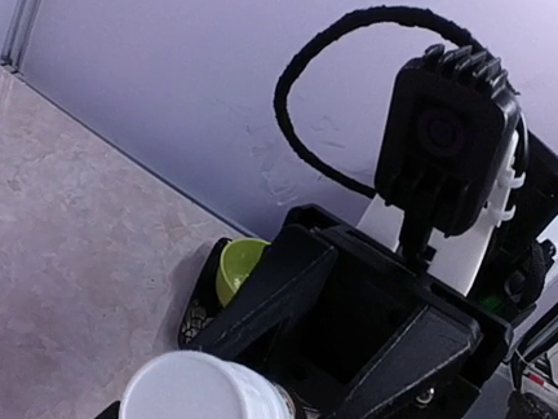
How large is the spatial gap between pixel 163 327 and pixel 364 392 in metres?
0.361

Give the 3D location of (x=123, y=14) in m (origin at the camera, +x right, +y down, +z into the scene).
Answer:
(-0.240, -0.291, 0.624)

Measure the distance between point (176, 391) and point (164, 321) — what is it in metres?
0.383

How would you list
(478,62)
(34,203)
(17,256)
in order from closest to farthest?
(478,62) < (17,256) < (34,203)

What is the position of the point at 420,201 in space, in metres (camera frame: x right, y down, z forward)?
(0.043, -0.003, 0.135)

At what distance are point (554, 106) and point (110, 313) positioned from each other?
59.1 centimetres

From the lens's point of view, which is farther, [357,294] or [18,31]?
[18,31]

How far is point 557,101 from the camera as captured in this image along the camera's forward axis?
51.8 cm

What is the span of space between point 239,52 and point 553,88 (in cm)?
43.1

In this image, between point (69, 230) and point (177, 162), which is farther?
point (177, 162)

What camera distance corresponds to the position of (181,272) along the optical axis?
1.685 feet

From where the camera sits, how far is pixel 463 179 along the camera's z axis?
0.122m

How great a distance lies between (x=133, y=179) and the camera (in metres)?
0.596

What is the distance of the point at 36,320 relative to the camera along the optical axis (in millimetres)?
366

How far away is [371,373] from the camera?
0.117 metres

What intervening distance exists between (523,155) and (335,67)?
48.2cm

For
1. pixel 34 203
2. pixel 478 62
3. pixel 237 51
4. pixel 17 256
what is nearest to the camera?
pixel 478 62

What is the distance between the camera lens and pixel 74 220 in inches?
19.05

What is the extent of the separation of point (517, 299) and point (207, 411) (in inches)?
7.68

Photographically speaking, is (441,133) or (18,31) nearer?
(441,133)

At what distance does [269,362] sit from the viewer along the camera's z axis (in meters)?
0.160

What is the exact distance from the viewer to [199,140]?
0.679 m

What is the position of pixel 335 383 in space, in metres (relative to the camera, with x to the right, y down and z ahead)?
(0.021, 0.068, 0.168)
